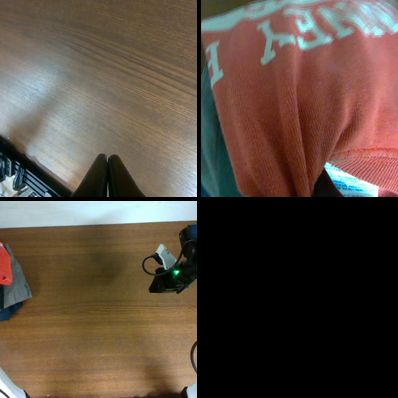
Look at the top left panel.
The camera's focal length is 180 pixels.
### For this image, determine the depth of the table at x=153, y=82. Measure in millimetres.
255 mm

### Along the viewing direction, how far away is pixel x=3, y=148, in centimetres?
51 cm

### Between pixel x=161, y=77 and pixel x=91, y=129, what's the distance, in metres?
0.16 m

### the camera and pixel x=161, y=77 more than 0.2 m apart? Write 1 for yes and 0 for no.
1

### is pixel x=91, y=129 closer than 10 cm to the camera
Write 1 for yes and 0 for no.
0

